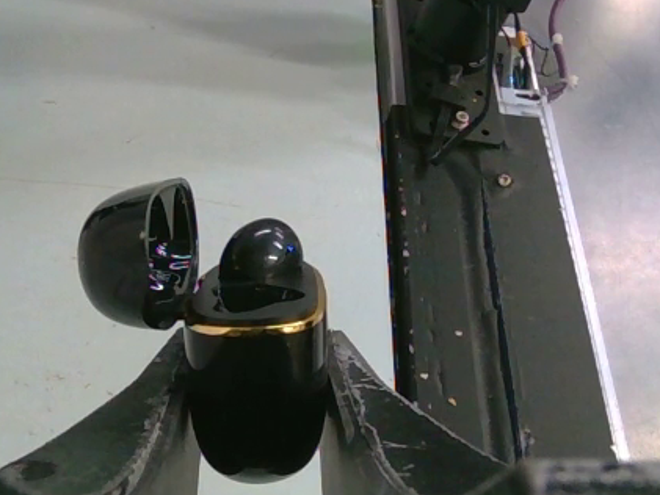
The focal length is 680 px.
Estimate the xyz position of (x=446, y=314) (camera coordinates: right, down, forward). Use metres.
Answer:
(0.070, 0.041, 0.423)

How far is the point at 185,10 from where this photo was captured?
520 millimetres

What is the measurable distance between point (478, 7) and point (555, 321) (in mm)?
220

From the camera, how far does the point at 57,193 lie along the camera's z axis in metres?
0.407

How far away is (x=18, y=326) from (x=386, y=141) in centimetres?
28.2

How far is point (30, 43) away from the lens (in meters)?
0.467

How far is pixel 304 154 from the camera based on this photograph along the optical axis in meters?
0.470

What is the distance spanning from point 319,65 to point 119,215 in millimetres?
440

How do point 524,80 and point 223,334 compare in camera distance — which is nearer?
point 223,334

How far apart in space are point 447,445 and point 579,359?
1.206 ft

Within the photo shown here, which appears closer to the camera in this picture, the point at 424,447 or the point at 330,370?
the point at 424,447

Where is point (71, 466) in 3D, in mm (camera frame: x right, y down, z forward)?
(-29, 25, 74)

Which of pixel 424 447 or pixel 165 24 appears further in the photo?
pixel 165 24

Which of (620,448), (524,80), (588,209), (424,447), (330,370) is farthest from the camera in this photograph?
(524,80)

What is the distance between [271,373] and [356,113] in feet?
1.381

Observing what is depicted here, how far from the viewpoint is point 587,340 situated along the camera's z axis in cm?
43.4

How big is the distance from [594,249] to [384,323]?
16.8 centimetres

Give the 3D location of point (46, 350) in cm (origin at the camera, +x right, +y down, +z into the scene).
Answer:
(-15.5, 5.6, 35.4)

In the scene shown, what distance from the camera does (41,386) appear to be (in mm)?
343

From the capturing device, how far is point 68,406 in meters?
0.341

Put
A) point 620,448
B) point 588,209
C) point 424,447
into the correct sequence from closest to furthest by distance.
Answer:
point 424,447, point 620,448, point 588,209

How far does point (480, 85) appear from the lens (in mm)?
528

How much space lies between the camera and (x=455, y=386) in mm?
398
